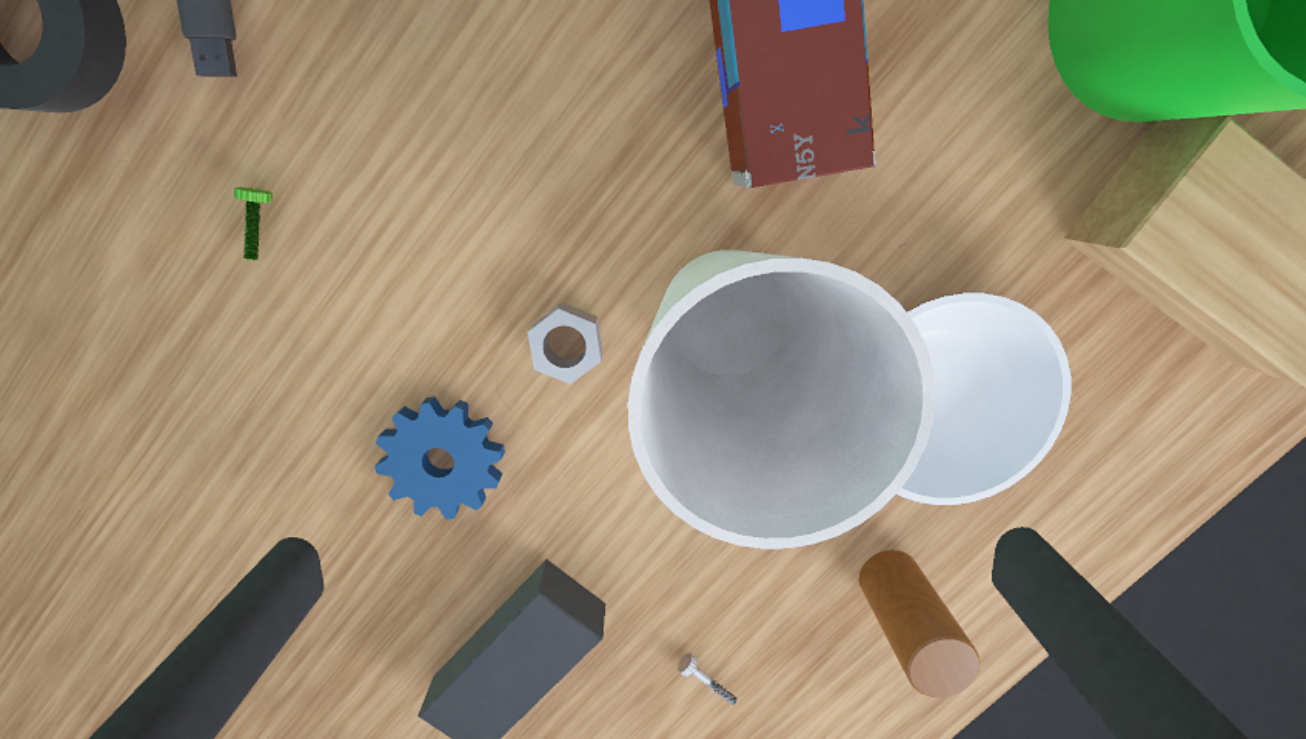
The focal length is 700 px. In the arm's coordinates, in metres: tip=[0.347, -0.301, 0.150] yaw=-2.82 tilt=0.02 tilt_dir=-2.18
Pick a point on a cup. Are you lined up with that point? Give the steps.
Cup: pixel (778, 399)
Where the gripper would land: (650, 396)
Offset right in the picture: about 0.045 m
Offset up in the picture: about -0.019 m
Picture right, in the arm's axes = (cos(yaw), sin(yaw)) = (cos(-2.82), sin(-2.82)) = (-0.949, -0.316)
Picture up, in the arm's axes = (-sin(yaw), cos(yaw)) = (0.316, -0.949)
Move = offset right * picture right + offset up * picture up = 0.045 * (-0.949, -0.316) + (-0.019) * (0.316, -0.949) = (-0.049, 0.004) m
Goal = tip + move = (0.347, -0.301) + (-0.049, 0.004) = (0.298, -0.297) m
Distance to move = sqrt((-0.049)^2 + 0.004^2) = 0.049 m
Lined up (within 0.02 m)? 0.049 >= 0.02, so no
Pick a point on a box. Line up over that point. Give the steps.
Box: pixel (793, 88)
Where the gripper would land: (650, 396)
Offset right in the picture: about 0.046 m
Offset up in the picture: about 0.083 m
Picture right, in the arm's axes = (cos(yaw), sin(yaw)) = (cos(-2.82), sin(-2.82)) = (-0.949, -0.316)
Picture up, in the arm's axes = (-sin(yaw), cos(yaw)) = (0.316, -0.949)
Move = offset right * picture right + offset up * picture up = 0.046 * (-0.949, -0.316) + 0.083 * (0.316, -0.949) = (-0.017, -0.093) m
Goal = tip + move = (0.347, -0.301) + (-0.017, -0.093) = (0.330, -0.394) m
Distance to move = sqrt((-0.017)^2 + (-0.093)^2) = 0.095 m
Lined up before the move (within 0.02 m)? 0.095 >= 0.02, so no
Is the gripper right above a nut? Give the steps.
Nut: pixel (561, 364)
Where the gripper would land: (650, 396)
Offset right in the picture: about -0.034 m
Offset up in the picture: about -0.013 m (measured parallel to the ground, though from here the point appears above the landing spot)
Picture right, in the arm's axes = (cos(yaw), sin(yaw)) = (cos(-2.82), sin(-2.82)) = (-0.949, -0.316)
Picture up, in the arm's axes = (-sin(yaw), cos(yaw)) = (0.316, -0.949)
Move = offset right * picture right + offset up * picture up = -0.034 * (-0.949, -0.316) + (-0.013) * (0.316, -0.949) = (0.028, 0.023) m
Goal = tip + move = (0.347, -0.301) + (0.028, 0.023) = (0.375, -0.278) m
Distance to move = sqrt(0.028^2 + 0.023^2) = 0.036 m
Lined up (within 0.02 m)? 0.036 >= 0.02, so no
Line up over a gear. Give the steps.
Gear: pixel (448, 438)
Where the gripper would land: (650, 396)
Offset right in the picture: about -0.080 m
Offset up in the picture: about -0.043 m
Picture right, in the arm's axes = (cos(yaw), sin(yaw)) = (cos(-2.82), sin(-2.82)) = (-0.949, -0.316)
Picture up, in the arm's axes = (-sin(yaw), cos(yaw)) = (0.316, -0.949)
Move = offset right * picture right + offset up * picture up = -0.080 * (-0.949, -0.316) + (-0.043) * (0.316, -0.949) = (0.062, 0.066) m
Goal = tip + move = (0.347, -0.301) + (0.062, 0.066) = (0.409, -0.235) m
Distance to move = sqrt(0.062^2 + 0.066^2) = 0.091 m
Lined up before the move (within 0.02 m)? 0.091 >= 0.02, so no
